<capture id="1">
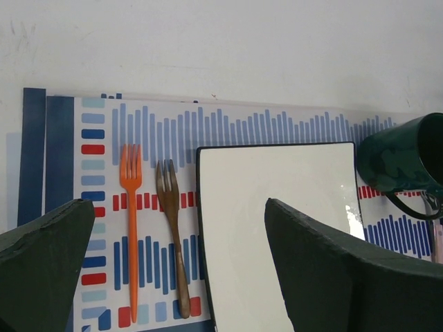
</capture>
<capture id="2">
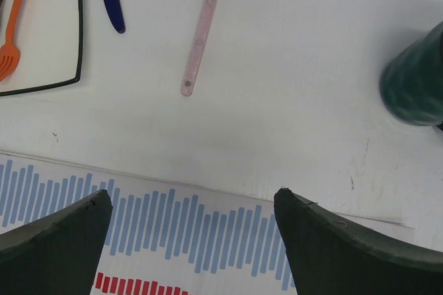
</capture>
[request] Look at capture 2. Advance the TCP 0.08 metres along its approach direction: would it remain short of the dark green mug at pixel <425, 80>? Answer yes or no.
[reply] Yes.
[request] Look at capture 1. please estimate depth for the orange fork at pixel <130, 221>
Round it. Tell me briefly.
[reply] The orange fork at pixel <130, 221> sits about 0.31 metres away.
